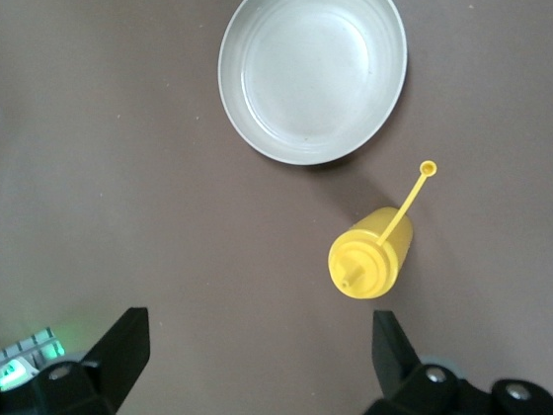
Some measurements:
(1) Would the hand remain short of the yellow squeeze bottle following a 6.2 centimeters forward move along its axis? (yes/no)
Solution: yes
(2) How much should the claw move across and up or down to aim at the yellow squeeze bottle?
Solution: 6.2 centimeters to the right; 0.1 centimeters up
